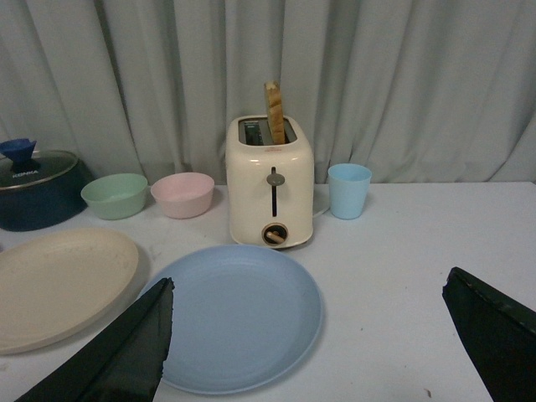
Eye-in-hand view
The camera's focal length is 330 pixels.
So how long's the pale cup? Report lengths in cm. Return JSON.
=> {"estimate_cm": 10.7}
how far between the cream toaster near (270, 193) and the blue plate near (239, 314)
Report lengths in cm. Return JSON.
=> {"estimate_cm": 16.8}
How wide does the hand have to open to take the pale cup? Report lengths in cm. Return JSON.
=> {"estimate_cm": 6.7}
